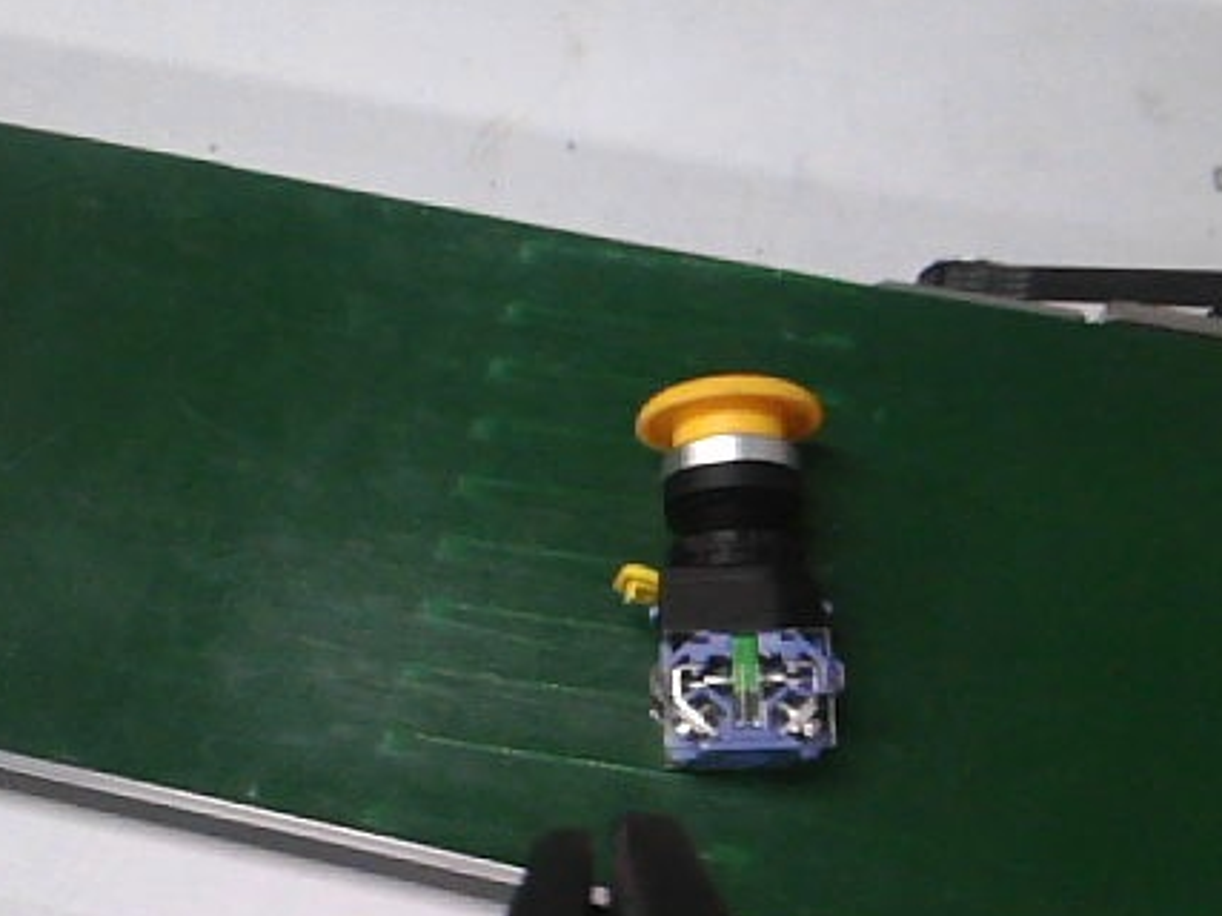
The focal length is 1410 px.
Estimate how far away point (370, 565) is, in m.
0.304
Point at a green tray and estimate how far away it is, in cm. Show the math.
Pixel: (150, 468)
Edge pixels: (502, 857), (617, 244)
Apparent size = sqrt((617 - 502)^2 + (857 - 244)^2) = 624 px
True size ≈ 14.0 cm
Depth = focal length * true size / apparent size = 1410 * 14.0 / 624 = 31.6 cm
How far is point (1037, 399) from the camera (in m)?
0.310
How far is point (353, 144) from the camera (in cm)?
42.3
